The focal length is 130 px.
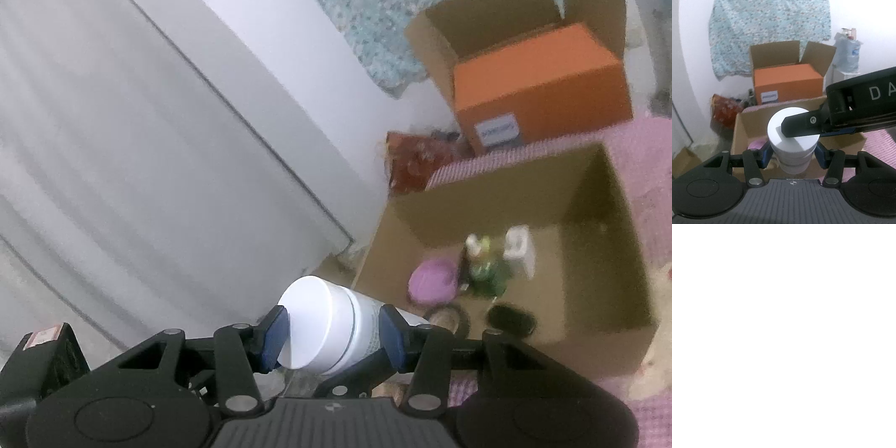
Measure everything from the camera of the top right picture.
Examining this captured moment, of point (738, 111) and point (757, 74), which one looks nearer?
point (757, 74)

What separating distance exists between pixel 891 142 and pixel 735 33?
1.436 metres

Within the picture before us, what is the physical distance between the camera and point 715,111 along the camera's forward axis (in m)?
0.951

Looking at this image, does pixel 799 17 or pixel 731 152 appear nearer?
pixel 731 152

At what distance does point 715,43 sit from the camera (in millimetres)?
1075

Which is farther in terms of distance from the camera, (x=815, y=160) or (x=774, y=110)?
(x=774, y=110)

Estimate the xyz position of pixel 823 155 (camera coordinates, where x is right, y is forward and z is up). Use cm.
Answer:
(3.3, 10.2, -3.7)

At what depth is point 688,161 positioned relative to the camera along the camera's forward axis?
0.847 metres

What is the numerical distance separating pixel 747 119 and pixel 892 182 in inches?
15.66

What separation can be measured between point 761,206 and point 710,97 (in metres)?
1.228

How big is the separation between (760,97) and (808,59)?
1.589 feet

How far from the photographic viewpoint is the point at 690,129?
3.083 feet

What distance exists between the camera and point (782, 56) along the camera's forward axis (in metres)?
0.988

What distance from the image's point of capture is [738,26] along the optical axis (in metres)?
1.023

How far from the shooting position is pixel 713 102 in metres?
1.002

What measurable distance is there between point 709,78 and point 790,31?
0.924 m

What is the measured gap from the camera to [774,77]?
2.444 ft

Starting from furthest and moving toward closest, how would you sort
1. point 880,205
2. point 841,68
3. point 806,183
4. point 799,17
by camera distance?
point 841,68 → point 799,17 → point 806,183 → point 880,205

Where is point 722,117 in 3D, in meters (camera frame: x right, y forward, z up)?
(-0.486, 0.946, -0.044)

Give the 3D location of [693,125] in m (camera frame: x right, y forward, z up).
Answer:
(-0.788, 0.925, -0.111)

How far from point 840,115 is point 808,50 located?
3.338 ft

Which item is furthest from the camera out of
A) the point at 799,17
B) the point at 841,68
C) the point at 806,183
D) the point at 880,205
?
the point at 841,68

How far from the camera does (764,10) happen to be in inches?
38.60
